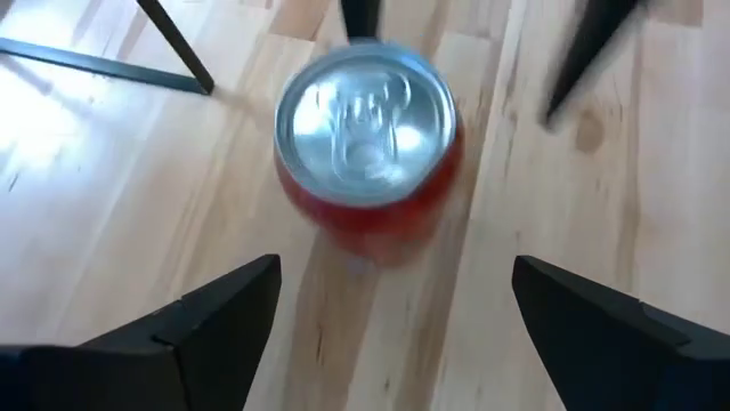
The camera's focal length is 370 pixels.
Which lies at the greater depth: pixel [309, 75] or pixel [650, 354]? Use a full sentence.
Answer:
Between pixel [309, 75] and pixel [650, 354], the more distant from the lens is pixel [309, 75].
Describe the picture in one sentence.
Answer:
A red can with a silver top stands on a light wooden surface, with black gripper fingers at the bottom edges and dark, thin objects near the top.
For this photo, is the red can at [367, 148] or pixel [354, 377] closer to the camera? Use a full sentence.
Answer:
For the red can at [367, 148] versus pixel [354, 377], closer to the camera is the red can at [367, 148].
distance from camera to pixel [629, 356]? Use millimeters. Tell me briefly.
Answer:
Pixel [629, 356] has a depth from the camera of 66 millimeters.
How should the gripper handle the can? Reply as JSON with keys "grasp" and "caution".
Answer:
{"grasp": "close the fingers around opposite sides of the can", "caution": "squeeze gently to avoid denting it and keep it upright"}
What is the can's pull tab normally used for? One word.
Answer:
Opening
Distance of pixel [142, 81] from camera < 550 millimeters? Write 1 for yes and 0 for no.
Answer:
1
